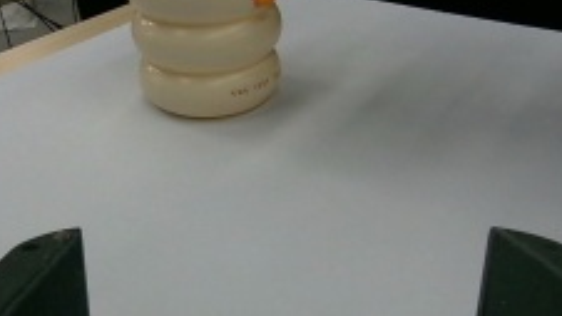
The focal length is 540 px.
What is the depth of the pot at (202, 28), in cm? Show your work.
Physical span ≈ 9.6 cm
Opposite edges: (133, 27), (279, 27)
Span in the image = 279 - 133 = 146 px
Distance from the camera = focal length · physical span / span in the image = 540 · 9.6 / 146 = 35.5 cm
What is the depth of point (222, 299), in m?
0.25
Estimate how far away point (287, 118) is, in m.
0.38
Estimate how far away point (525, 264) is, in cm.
8.6
